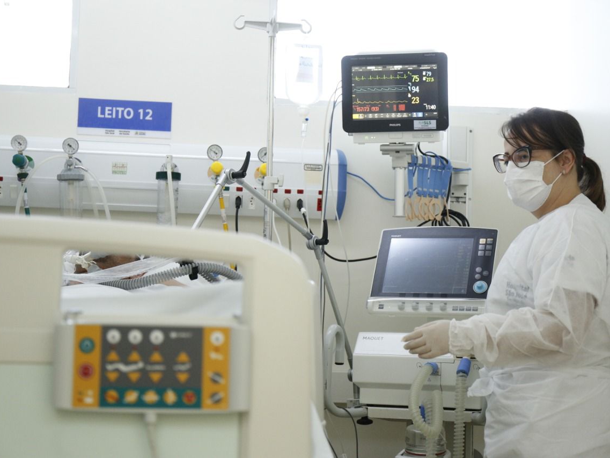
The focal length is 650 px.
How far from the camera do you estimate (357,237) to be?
3.11m

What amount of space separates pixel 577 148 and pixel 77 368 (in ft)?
5.67

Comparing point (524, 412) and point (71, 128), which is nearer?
point (524, 412)

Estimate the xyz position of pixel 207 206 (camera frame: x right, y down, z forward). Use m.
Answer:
(-0.35, -0.08, 2.34)

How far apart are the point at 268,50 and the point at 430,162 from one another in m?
0.93

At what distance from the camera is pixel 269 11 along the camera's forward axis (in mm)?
3178

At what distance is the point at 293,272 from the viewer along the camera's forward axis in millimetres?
844

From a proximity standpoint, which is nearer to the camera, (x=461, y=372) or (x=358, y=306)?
(x=461, y=372)

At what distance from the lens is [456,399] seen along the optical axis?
2095 mm

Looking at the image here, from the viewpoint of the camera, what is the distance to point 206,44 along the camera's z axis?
10.2 ft

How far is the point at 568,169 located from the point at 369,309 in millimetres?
839

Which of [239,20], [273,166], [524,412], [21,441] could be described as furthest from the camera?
[273,166]

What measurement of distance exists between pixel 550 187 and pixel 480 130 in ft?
3.94

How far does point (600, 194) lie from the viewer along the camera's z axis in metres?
2.10

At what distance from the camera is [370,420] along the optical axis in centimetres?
248

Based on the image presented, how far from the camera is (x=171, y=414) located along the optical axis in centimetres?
81

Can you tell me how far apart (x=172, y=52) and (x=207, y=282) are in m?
1.29

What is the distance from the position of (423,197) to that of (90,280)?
1488mm

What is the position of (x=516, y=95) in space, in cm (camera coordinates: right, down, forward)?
(109, -68, 333)

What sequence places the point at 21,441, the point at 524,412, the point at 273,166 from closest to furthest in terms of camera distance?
the point at 21,441, the point at 524,412, the point at 273,166

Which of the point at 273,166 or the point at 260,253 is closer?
the point at 260,253

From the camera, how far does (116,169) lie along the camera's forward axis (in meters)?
2.97

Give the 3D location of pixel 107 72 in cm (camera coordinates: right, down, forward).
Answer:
(-92, -73, 308)
